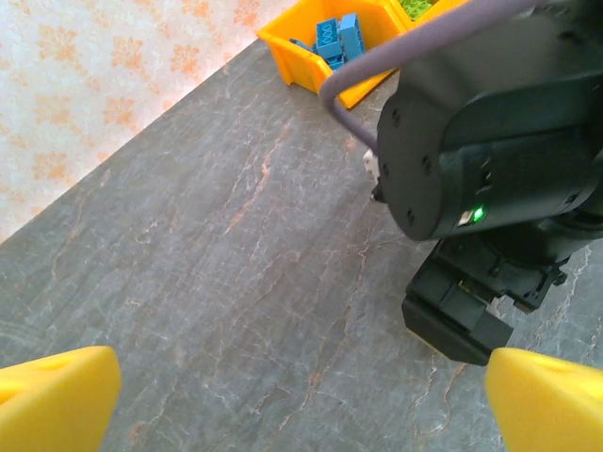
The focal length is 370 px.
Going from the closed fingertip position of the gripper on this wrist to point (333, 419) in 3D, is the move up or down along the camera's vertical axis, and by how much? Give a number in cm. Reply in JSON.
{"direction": "down", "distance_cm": 11.9}

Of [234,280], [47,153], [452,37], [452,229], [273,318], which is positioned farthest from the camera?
[47,153]

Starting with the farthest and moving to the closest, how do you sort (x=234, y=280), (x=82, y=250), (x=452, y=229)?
(x=82, y=250) > (x=234, y=280) > (x=452, y=229)

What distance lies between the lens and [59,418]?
7.2 centimetres

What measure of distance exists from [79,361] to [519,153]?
134 millimetres

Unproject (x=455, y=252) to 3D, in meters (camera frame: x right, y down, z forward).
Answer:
(0.091, 0.015, 0.213)

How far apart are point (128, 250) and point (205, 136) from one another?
20.2 cm

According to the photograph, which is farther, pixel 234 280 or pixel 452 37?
pixel 234 280

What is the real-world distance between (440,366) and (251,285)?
0.195 metres

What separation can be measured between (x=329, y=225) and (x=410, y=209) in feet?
0.829

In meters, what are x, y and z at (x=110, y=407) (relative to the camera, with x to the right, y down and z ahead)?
(-0.046, 0.045, 0.091)

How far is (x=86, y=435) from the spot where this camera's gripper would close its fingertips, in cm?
5.1

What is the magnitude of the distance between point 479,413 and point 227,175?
0.379 metres

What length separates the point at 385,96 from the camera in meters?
0.472

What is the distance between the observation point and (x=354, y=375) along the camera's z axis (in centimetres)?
30.6

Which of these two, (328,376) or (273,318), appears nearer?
(328,376)

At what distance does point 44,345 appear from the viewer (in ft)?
1.453

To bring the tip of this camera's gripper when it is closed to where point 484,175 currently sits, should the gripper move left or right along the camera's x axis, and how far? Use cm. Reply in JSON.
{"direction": "right", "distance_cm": 5.8}

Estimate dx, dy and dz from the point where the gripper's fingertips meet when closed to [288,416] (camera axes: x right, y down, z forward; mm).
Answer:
(-8, 123, 213)

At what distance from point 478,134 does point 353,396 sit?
0.250 meters

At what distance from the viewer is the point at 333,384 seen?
1.012 ft

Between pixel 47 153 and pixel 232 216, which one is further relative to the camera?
pixel 47 153

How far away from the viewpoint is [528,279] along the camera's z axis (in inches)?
8.09

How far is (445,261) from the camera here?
0.700 ft

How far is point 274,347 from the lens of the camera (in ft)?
1.125

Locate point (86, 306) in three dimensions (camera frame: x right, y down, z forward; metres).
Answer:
(-0.260, 0.098, 0.454)

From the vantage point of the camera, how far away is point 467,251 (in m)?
0.213
